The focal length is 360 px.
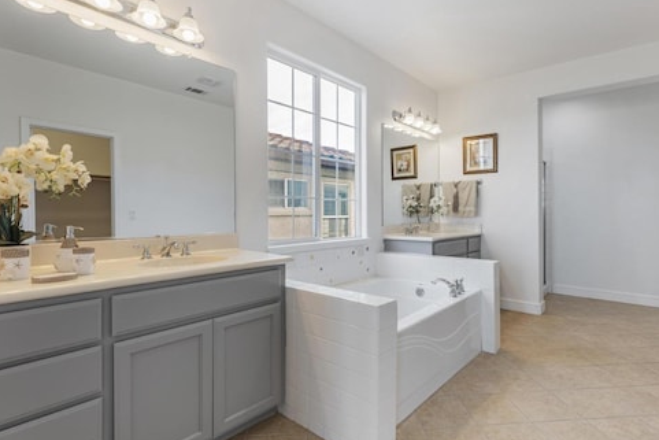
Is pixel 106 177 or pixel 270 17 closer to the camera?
pixel 106 177

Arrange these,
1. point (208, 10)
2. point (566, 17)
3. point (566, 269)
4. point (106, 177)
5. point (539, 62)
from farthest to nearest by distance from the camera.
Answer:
point (566, 269) → point (539, 62) → point (566, 17) → point (208, 10) → point (106, 177)

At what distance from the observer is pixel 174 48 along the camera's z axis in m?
2.10

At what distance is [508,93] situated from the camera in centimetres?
403

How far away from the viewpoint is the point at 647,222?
4.15 m

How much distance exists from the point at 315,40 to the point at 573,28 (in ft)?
7.13

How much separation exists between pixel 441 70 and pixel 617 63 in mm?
1647

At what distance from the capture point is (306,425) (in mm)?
1932

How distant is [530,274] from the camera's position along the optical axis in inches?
155

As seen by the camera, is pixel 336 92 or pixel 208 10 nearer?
pixel 208 10

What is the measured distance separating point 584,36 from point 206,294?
3.70 m

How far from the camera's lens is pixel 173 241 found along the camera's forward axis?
2105 mm

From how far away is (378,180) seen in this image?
3.65m

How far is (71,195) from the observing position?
1762 mm

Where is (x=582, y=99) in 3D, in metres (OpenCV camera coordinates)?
(3.28, -1.56, 4.51)

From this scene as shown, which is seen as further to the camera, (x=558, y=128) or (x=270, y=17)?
(x=558, y=128)

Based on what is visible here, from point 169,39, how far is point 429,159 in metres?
3.14

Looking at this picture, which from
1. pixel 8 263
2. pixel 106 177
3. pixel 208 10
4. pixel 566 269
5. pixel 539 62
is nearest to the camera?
pixel 8 263

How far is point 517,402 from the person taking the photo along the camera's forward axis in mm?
2142

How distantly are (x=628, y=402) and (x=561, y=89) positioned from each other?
299 cm

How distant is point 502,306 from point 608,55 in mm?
2801

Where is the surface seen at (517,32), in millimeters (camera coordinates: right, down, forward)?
(1628, -1626, 3036)

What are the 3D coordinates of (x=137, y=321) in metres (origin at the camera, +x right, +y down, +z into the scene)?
(-0.73, 0.39, 1.45)
